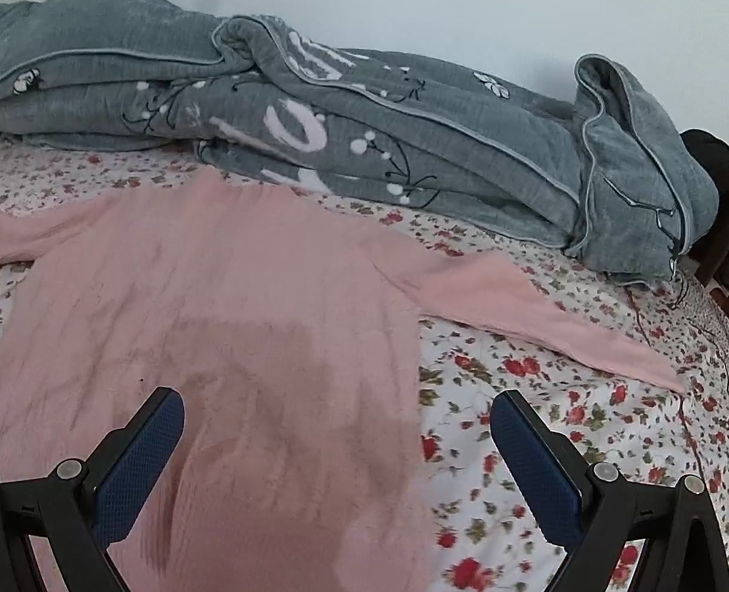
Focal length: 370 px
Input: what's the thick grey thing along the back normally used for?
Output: It's a blanket, normally used to keep someone warm in bed.
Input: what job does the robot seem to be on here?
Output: Probably folding a garment
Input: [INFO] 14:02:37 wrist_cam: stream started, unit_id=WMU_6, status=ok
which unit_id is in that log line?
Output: The unit_id is WMU_6.
Input: Is the surface at column 297, row 574 set back farther from the camera than the surface at column 437, row 498?
Output: No.
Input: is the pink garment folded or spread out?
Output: Spread out flat, sleeves out
Input: Which is further off, the pink ribbed knit sweater at column 224, row 333 or the surface at column 433, row 313?
Output: The surface at column 433, row 313.
Input: please estimate depth for the surface at column 313, row 400
Report lengths in cm.
Output: Around 23.0 cm.
